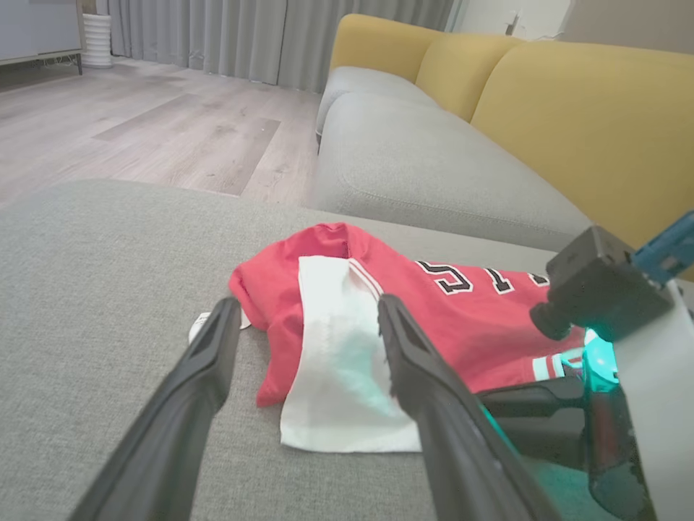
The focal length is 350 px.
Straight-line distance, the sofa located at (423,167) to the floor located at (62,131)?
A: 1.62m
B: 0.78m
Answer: A
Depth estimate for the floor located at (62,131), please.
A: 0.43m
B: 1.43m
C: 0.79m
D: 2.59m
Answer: B
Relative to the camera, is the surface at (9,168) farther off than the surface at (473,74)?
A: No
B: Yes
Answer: A
